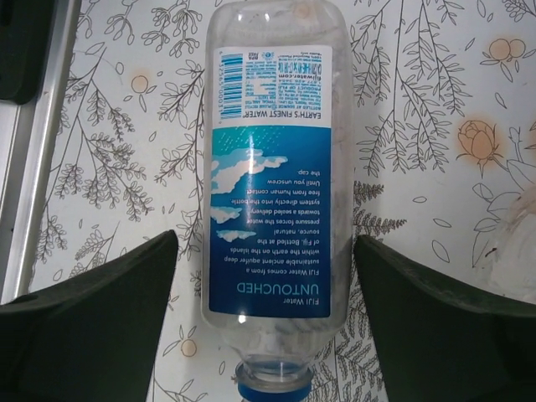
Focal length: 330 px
**Question:** Check whether the blue label at 272,167 sits less than 2.9 centimeters away from the jaw tips. Yes or no?
**Answer:** no

